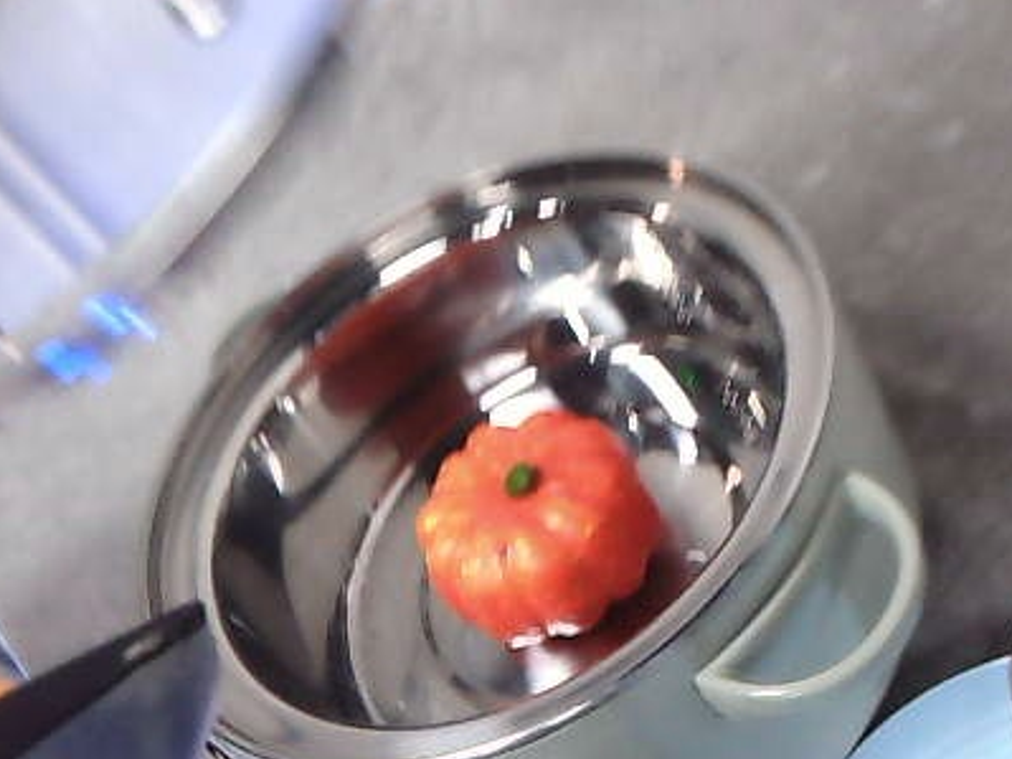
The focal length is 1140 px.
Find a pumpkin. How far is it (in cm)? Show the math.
Position in the image: (536, 526)
Edges: (454, 611), (622, 443)
Apparent span = √((622 - 454)² + (611 - 443)²) = 238 px
True span ≈ 7.8 cm
Depth = focal length × true span / apparent span = 1140 × 7.8 / 238 = 37.4 cm
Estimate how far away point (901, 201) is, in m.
0.53
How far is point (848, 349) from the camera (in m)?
0.33
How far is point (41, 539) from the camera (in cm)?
63.0
